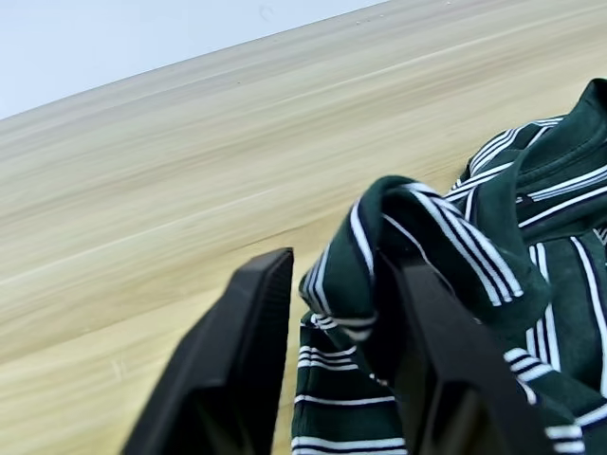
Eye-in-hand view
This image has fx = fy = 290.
[INFO] closer: point (x=159, y=350) or point (x=41, y=256): point (x=159, y=350)
[INFO] depth reading for point (x=547, y=420): 3.6 inches
[INFO] point (x=199, y=188) range from camera: 10.4 inches
[INFO] Distance (point (x=587, y=438), point (x=57, y=248)): 13.4 inches
[INFO] deeper object, point (x=587, y=438) vs point (x=350, y=147): point (x=350, y=147)
